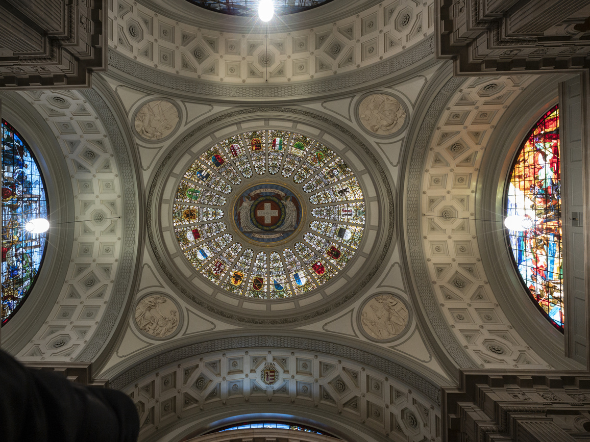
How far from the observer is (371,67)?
13.9 m

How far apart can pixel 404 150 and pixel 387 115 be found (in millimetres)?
1513

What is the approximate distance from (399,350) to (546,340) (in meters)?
4.99

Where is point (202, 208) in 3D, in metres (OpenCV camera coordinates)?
(-4.33, -0.58, 16.93)

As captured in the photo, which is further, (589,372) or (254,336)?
(254,336)

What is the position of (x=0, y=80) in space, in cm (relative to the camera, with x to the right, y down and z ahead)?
(-732, -351, 893)

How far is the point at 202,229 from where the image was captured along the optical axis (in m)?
17.0

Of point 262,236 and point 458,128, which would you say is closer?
point 458,128

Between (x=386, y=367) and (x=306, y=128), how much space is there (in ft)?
33.4

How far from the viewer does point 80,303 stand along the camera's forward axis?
15.1 metres

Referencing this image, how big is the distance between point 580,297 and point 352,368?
8244mm

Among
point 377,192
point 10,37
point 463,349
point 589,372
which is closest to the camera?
point 10,37

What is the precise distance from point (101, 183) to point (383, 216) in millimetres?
11997

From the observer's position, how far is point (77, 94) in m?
12.5

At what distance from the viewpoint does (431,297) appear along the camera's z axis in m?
14.9

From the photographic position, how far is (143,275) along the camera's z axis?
15.5 meters

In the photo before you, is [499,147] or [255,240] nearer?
[499,147]

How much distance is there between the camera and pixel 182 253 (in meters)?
16.3

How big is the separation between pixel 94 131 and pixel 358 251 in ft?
38.9

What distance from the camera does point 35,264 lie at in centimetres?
1454

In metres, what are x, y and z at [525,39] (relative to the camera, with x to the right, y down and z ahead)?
(5.08, -4.02, 8.12)

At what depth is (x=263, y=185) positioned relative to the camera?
56.6 ft

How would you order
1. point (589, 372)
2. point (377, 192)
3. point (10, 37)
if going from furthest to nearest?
point (377, 192) > point (589, 372) > point (10, 37)
